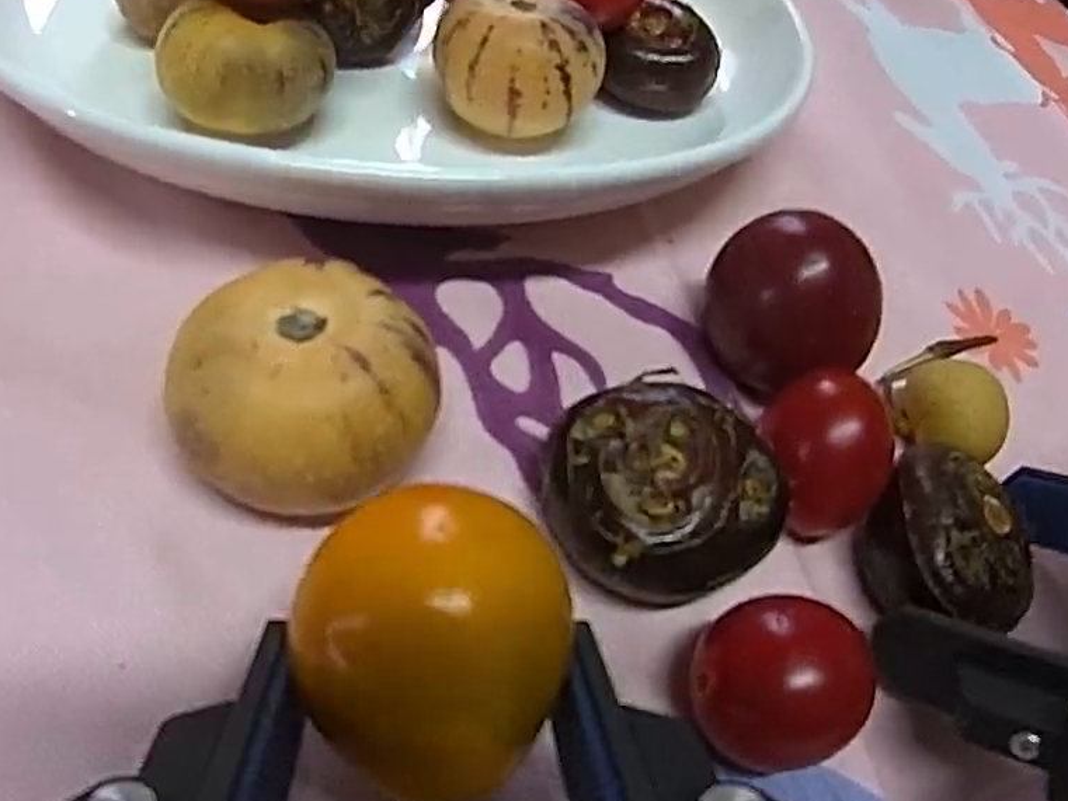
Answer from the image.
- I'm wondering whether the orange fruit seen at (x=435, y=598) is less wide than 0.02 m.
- no
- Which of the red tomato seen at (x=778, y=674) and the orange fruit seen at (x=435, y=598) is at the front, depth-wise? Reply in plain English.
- Checking the red tomato seen at (x=778, y=674) against the orange fruit seen at (x=435, y=598), the one with less depth is the orange fruit.
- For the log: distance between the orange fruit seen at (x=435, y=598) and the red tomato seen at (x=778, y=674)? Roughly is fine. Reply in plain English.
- Measured in 3D, the distance from the orange fruit seen at (x=435, y=598) to the red tomato seen at (x=778, y=674) is 0.06 m.
